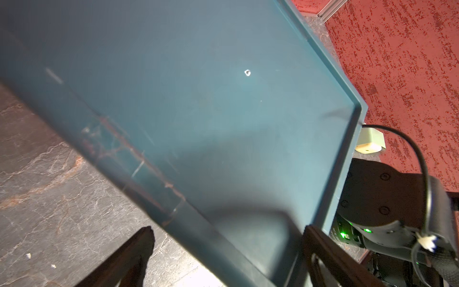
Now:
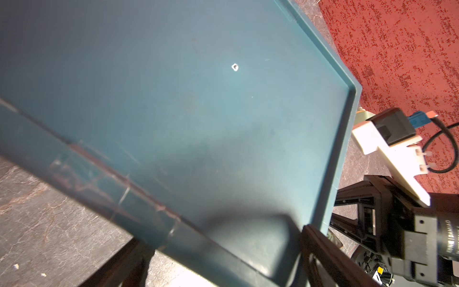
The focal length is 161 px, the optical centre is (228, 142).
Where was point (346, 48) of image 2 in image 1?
[351, 66]
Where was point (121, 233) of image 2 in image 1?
[130, 230]
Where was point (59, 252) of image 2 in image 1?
[70, 245]
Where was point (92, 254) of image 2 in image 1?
[100, 249]
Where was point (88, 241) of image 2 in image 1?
[98, 236]
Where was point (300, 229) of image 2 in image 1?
moved
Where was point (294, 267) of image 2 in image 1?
moved
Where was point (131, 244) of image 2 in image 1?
on the gripper
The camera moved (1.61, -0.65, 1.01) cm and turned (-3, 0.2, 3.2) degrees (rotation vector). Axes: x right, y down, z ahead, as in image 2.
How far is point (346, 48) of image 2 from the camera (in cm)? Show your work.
In image 1: (351, 66)
Lens distortion: small, but non-square pixels can throw off triangulation
Depth by eye ≈ 63.8 cm
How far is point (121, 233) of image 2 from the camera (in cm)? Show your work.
In image 1: (130, 230)
Lens distortion: small, but non-square pixels can throw off triangulation
Depth by eye ≈ 23.6 cm
